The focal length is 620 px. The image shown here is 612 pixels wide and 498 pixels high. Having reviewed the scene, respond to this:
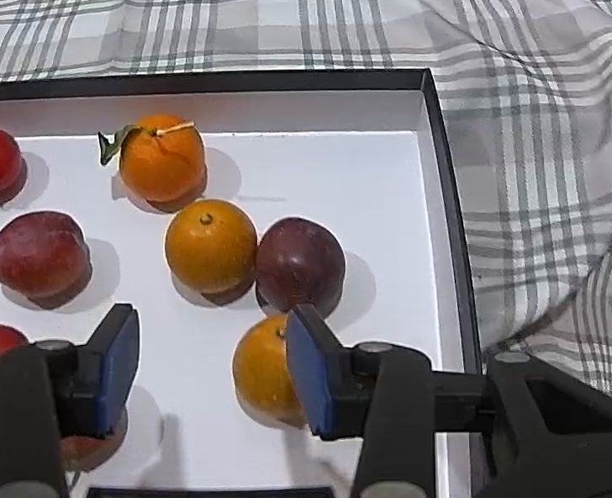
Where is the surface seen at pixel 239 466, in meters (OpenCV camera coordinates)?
(-0.024, 0.086, 0.238)

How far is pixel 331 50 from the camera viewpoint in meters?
0.346

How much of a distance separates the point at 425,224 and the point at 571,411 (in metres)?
0.214

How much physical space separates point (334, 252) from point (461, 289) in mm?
54

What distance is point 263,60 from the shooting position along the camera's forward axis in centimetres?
34.0

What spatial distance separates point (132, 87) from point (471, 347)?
0.203m

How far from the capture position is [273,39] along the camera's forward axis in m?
0.355

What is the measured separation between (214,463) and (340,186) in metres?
0.143

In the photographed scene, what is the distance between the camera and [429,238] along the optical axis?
28.9cm

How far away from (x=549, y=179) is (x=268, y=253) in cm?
16.4

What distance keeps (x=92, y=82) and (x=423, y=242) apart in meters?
0.181

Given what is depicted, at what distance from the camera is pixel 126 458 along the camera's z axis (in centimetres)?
23.9

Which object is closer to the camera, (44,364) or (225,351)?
(44,364)

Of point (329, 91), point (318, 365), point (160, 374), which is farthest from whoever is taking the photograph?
point (329, 91)

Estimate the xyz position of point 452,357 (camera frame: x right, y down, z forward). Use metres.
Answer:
(0.059, 0.044, 0.245)

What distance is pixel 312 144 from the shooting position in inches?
12.56

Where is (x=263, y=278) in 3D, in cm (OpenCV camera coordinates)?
(-1.7, 1.2, 25.4)

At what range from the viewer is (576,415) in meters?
0.082

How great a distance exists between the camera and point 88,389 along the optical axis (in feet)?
0.306

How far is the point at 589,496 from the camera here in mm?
60

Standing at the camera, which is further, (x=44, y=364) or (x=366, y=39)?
(x=366, y=39)

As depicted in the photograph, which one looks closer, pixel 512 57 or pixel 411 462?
pixel 411 462

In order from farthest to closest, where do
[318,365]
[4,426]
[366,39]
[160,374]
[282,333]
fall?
[366,39] → [160,374] → [282,333] → [318,365] → [4,426]
